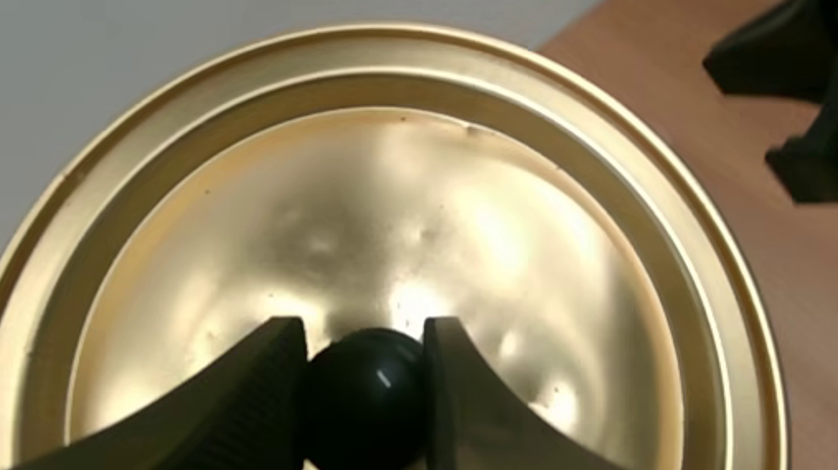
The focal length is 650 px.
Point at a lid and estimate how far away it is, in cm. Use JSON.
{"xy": [347, 178], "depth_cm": 15.6}
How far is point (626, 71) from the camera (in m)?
0.59
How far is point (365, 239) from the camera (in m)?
0.15
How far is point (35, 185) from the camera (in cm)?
37.2
